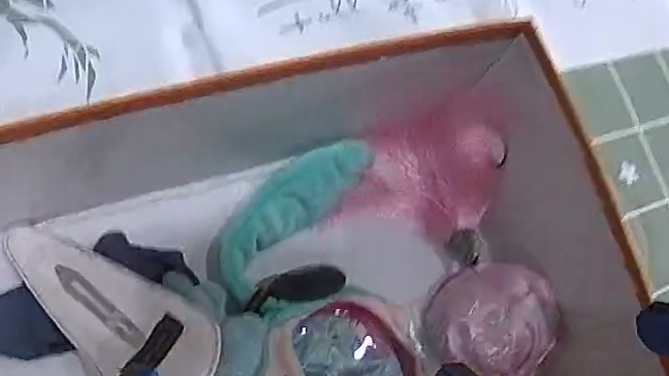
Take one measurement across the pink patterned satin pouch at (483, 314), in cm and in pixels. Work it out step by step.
Physical span ≈ 6.1 cm
Endpoints: (437, 287), (551, 355)
Span in pixels = √((551 - 437)² + (355 - 287)²) = 133 px
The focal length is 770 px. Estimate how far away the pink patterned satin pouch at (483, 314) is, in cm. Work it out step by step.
Depth = focal length × physical span / span in pixels = 770 × 6.1 / 133 = 35.3 cm
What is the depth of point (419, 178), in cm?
38.2
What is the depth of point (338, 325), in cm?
33.7
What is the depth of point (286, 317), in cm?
32.8
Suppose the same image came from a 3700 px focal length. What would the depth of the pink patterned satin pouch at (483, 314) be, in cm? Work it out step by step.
Depth = focal length × physical span / span in pixels = 3700 × 6.1 / 133 = 169.7 cm
